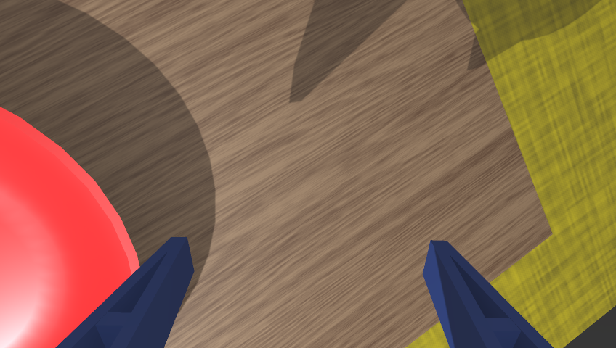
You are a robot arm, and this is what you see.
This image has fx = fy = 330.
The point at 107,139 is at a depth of 13 centimeters.
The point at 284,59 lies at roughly 15 centimeters from the camera.
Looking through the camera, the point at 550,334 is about 22 centimeters away.
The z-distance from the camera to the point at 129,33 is 13 centimeters.
